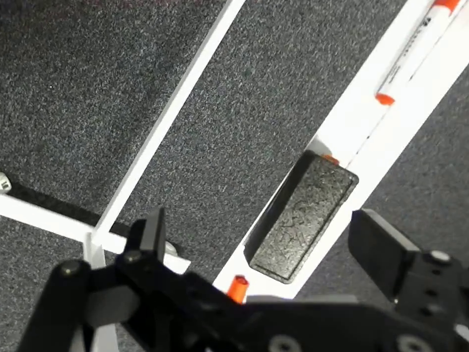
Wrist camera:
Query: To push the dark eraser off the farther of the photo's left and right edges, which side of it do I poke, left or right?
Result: right
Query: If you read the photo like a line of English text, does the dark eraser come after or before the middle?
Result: after
